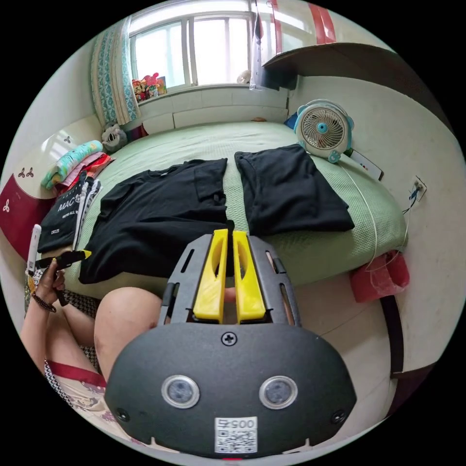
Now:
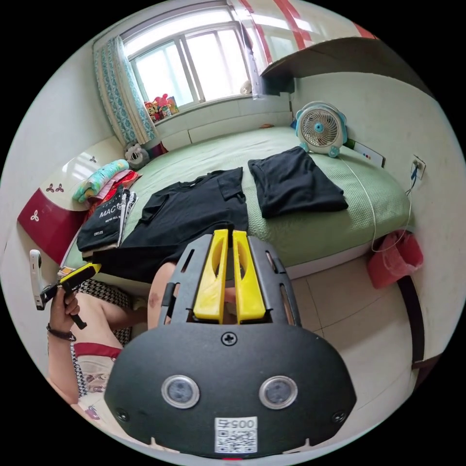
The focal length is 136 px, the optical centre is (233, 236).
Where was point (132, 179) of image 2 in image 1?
[103, 163]
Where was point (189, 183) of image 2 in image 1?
[160, 172]
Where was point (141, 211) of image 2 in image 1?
[100, 205]
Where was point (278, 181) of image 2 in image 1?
[273, 183]
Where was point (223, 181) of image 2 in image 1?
[200, 173]
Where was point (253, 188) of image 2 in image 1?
[238, 188]
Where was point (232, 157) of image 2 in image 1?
[216, 147]
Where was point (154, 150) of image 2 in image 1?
[133, 132]
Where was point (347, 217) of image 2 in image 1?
[351, 238]
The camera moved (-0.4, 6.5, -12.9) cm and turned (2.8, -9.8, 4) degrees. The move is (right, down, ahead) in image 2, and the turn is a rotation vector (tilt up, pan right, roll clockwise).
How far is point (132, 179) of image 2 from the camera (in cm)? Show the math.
Match in image 1: (103, 163)
Lens distortion: too large to triangulate
Depth by eye ≈ 110.5 cm
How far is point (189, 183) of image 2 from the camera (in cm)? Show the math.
Match in image 1: (160, 172)
Lens distortion: too large to triangulate
Depth by eye ≈ 71.8 cm
